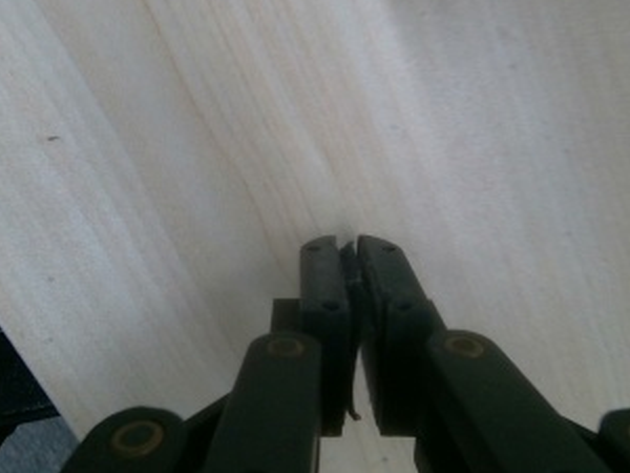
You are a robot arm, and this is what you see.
Question: How much distance separates the camera from the point at (555, 232)? Round it.
Answer: About 12 centimetres.

Question: How much distance separates the camera from the point at (429, 28)? Round it.
Answer: About 10 centimetres.

Question: How much distance separates the camera from the point at (597, 179)? Round it.
Answer: About 12 centimetres.

Question: How much distance separates the camera from the point at (118, 276)? Round it.
Answer: About 12 centimetres.

Question: How much distance separates the camera from the point at (597, 333)? Round it.
Answer: About 13 centimetres.

